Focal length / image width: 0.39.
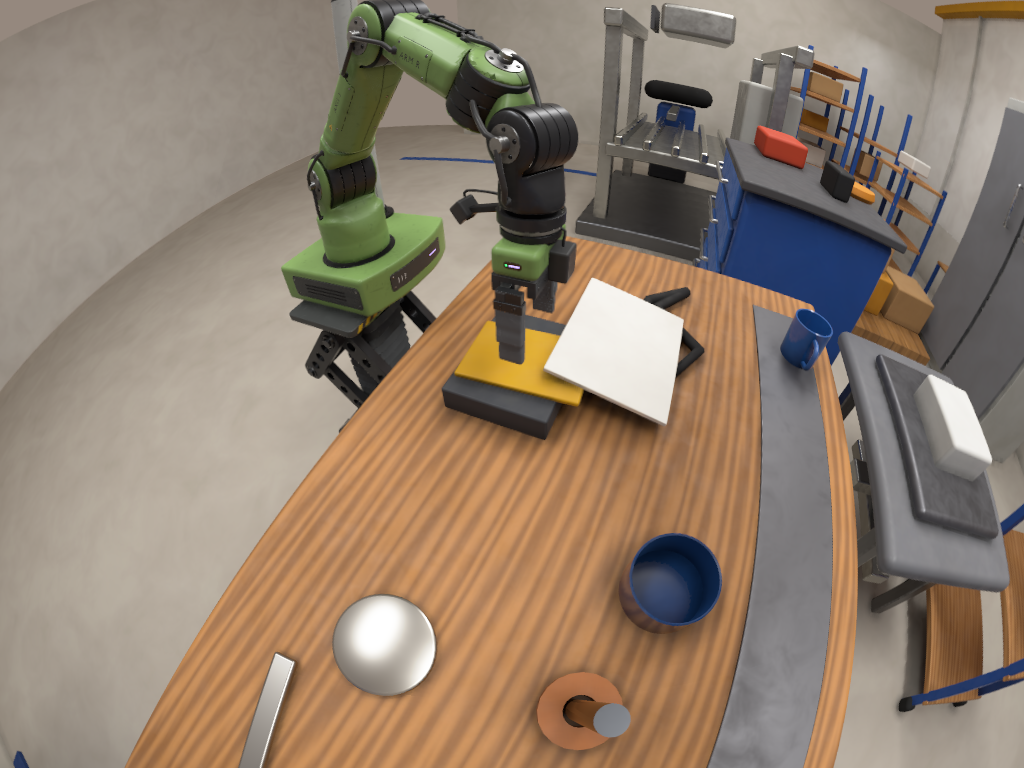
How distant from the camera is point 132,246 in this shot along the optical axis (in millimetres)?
3353

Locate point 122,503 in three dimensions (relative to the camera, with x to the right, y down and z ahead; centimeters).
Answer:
(-194.4, 59.7, 128.3)

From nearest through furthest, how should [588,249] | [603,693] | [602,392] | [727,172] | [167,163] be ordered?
[603,693] → [602,392] → [588,249] → [727,172] → [167,163]

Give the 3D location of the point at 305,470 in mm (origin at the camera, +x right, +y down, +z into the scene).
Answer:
(-849, 356, 1489)

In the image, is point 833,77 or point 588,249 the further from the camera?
point 833,77

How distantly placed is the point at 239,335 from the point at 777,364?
105.44 inches

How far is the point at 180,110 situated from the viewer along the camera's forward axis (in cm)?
316.8

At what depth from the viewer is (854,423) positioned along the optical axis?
1578 millimetres

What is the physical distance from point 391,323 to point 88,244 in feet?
17.780

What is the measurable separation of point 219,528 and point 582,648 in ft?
5.187

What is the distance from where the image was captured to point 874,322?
6.668 ft

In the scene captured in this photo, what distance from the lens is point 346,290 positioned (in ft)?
2.199

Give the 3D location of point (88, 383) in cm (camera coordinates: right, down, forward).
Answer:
(-325.2, -0.4, 187.5)

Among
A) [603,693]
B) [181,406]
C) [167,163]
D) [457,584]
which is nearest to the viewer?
[603,693]

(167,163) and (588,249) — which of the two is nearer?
(588,249)

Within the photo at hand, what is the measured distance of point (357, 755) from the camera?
28.6 centimetres

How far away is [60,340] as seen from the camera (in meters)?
2.342

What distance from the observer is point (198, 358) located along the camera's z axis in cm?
199.6

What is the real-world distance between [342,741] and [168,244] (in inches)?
221.20

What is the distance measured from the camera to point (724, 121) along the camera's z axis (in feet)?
13.090

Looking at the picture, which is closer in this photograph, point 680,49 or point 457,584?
point 457,584

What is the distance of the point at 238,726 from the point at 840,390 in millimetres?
2639

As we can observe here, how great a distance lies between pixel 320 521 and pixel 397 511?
11.4 centimetres
